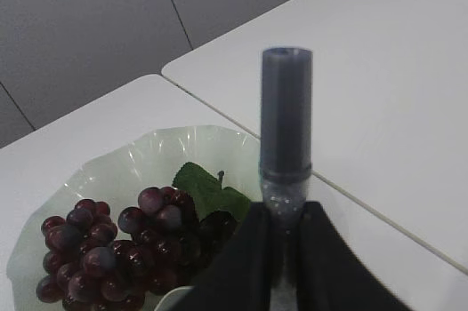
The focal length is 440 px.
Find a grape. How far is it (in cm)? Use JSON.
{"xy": [48, 291], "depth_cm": 29.8}
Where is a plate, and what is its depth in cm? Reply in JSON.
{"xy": [113, 178], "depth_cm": 43.9}
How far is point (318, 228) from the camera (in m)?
0.100
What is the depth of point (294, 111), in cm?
10.1
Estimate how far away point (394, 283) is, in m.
0.309
